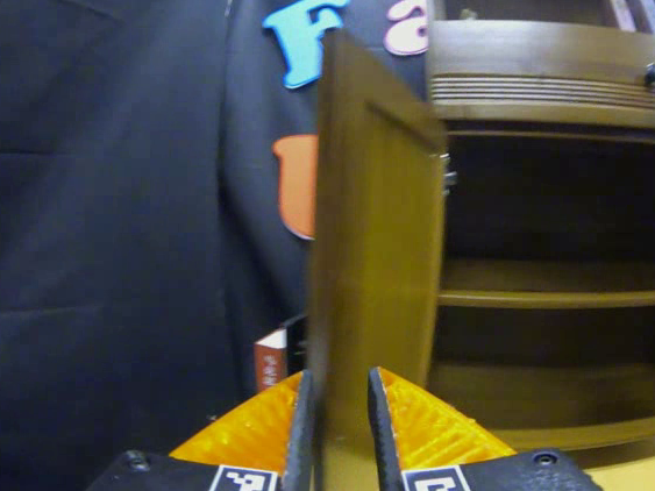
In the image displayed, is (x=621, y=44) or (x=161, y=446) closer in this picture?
(x=621, y=44)

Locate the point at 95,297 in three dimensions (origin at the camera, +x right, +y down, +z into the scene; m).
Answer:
(-0.457, 0.128, 0.629)

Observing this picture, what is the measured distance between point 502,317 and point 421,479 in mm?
659

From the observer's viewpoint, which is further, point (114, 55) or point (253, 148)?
point (253, 148)

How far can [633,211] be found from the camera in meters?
0.518

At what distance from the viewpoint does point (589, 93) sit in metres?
0.294

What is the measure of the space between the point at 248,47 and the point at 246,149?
13.02 inches

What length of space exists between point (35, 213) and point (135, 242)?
8.91 inches

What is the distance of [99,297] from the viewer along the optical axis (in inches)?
25.00

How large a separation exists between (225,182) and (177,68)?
0.342 meters

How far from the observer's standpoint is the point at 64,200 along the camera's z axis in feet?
1.856

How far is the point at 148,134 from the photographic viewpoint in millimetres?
687

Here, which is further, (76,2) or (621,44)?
(76,2)

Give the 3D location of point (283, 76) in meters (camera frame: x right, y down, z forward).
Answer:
(-0.122, -0.496, 0.872)

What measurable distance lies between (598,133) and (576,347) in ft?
1.699

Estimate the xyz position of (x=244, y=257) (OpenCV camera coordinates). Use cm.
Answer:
(-21.3, 3.8, 94.2)

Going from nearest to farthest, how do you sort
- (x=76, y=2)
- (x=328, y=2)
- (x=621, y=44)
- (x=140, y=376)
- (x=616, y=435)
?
1. (x=621, y=44)
2. (x=616, y=435)
3. (x=76, y=2)
4. (x=140, y=376)
5. (x=328, y=2)

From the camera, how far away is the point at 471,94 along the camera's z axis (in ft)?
1.120

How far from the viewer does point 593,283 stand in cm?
40.1

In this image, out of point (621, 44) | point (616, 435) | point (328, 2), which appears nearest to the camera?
point (621, 44)

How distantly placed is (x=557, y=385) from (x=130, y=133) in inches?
39.56

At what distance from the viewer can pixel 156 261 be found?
0.735 m

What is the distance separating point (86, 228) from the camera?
1.989 feet
